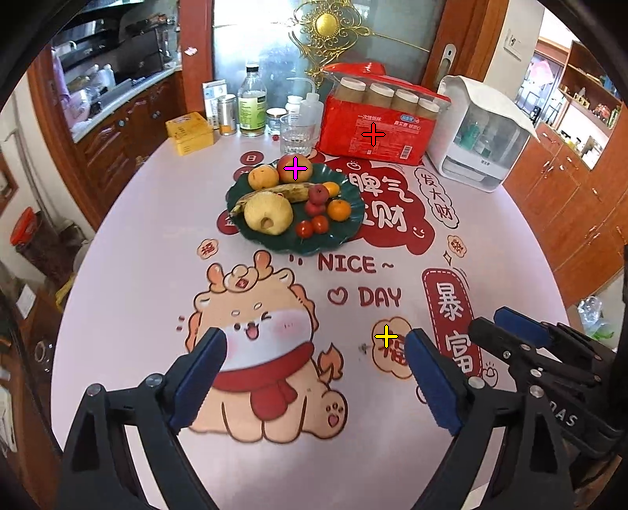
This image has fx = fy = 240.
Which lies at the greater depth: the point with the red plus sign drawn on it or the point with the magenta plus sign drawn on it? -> point with the red plus sign drawn on it
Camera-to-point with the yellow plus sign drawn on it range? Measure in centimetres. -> 31.5
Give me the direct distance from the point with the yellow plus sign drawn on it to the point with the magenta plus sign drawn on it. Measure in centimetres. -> 32.2
